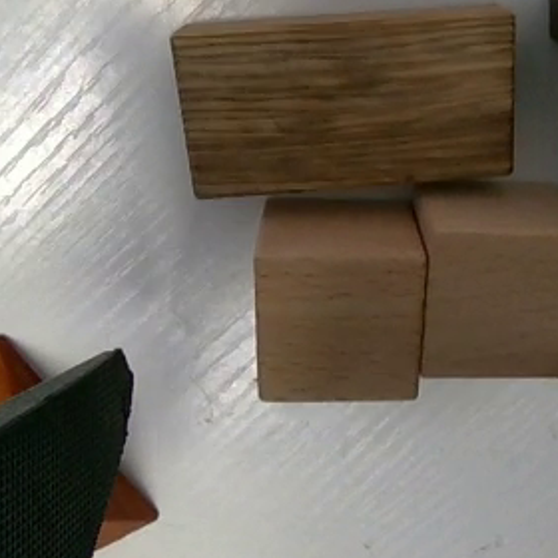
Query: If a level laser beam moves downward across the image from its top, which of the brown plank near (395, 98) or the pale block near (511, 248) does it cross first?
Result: The brown plank.
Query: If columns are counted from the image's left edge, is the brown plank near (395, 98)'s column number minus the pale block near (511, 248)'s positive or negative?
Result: Negative.
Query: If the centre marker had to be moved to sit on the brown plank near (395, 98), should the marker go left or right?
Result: Right.
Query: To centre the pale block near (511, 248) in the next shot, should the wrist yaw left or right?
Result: Right.
